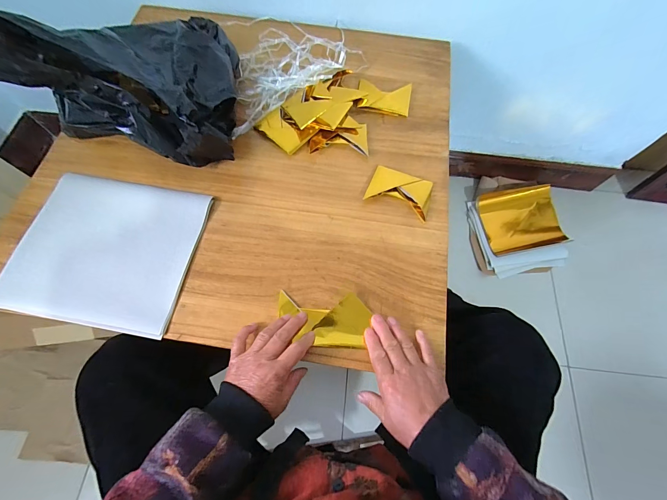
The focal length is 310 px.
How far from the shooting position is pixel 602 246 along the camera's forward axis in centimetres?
112.1

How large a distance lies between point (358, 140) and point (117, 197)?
0.40m

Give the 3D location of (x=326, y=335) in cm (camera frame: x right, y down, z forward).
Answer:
(-1.0, 11.4, 41.5)

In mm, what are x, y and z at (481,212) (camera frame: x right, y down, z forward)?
(482, -123, 1019)

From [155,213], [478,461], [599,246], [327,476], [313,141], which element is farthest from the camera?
[599,246]

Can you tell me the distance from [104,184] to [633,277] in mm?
1625

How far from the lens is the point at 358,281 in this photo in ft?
1.47

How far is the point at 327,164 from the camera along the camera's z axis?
1.720ft

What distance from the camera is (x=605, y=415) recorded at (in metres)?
1.08

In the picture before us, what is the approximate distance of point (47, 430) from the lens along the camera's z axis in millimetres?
772

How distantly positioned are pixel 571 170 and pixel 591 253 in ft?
1.26

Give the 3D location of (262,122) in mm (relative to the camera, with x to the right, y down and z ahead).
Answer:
(-124, -224, 549)

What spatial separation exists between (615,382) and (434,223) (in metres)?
1.11

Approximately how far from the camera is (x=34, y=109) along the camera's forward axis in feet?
3.28

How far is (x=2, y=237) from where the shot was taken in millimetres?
456

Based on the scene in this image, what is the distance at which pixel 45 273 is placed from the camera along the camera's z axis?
1.401 feet

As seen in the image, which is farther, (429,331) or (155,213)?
(155,213)

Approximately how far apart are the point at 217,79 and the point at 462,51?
622mm

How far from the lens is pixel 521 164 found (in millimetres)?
1001

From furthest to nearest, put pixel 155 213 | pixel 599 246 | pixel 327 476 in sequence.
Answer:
pixel 599 246, pixel 155 213, pixel 327 476

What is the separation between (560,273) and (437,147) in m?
1.06

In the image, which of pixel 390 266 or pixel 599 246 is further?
pixel 599 246
